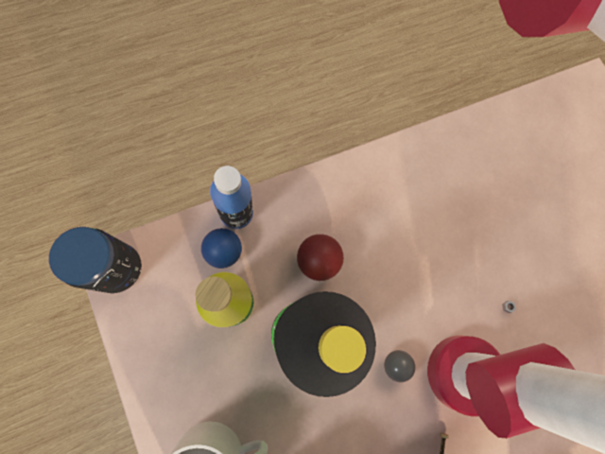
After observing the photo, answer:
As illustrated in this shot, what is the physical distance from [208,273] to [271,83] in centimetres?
102.5

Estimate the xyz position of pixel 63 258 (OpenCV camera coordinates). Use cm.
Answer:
(-27.0, 3.6, 44.9)

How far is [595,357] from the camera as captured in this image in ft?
1.97

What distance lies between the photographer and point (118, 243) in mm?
490

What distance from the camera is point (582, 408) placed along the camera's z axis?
320 millimetres

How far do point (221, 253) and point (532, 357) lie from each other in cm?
38.5

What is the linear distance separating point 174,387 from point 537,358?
0.45 m

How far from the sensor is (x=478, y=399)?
45.2cm

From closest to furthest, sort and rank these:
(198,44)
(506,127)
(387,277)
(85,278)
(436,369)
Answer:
1. (85,278)
2. (436,369)
3. (387,277)
4. (506,127)
5. (198,44)

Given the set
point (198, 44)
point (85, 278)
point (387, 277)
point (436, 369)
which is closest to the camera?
point (85, 278)

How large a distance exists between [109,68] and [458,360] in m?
1.42

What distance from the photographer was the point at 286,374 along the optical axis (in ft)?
1.09

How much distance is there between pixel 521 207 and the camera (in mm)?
646

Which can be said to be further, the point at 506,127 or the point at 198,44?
the point at 198,44

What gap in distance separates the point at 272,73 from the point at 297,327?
1284 millimetres

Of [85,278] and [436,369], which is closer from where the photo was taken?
[85,278]

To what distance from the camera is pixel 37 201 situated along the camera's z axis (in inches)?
49.22

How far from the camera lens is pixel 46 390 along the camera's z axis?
1.13 metres

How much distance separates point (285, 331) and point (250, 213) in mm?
256

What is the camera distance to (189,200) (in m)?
1.30

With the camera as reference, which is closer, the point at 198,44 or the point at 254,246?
the point at 254,246

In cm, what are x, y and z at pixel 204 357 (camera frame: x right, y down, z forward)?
(-13.5, 18.0, 55.0)

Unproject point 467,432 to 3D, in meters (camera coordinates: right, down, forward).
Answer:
(0.232, 0.290, 0.559)
